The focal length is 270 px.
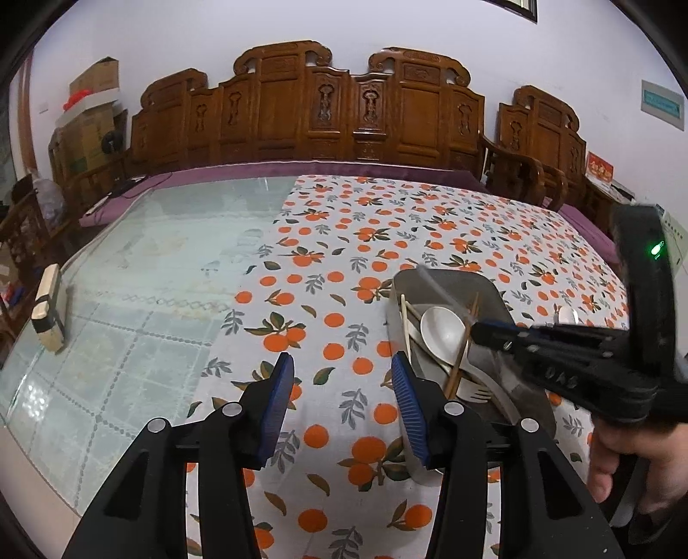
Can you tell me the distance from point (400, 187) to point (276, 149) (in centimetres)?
87.3

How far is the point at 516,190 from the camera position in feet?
2.65

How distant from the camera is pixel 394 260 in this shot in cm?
38.0

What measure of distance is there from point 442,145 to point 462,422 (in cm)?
138.3

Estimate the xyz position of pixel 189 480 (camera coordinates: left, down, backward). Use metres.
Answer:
(0.128, 0.156, -0.150)

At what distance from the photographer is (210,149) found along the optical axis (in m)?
1.17

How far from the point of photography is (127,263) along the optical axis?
37.3 cm

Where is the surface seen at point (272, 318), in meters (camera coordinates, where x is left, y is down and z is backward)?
(0.080, 0.029, -0.292)

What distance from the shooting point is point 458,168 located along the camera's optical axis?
45.72 inches

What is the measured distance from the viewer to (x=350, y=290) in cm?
33.1

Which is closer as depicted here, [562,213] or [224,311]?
[224,311]

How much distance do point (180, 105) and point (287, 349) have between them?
1636mm

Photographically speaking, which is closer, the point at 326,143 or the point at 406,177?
the point at 406,177

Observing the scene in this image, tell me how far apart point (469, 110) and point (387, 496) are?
4.973 feet

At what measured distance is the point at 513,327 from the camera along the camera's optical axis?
0.17 meters

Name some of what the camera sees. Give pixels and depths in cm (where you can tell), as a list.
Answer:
- dark band (49, 305)
- tray (447, 275): 28.2 cm

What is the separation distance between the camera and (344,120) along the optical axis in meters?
1.10

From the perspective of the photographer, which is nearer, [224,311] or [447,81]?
[224,311]
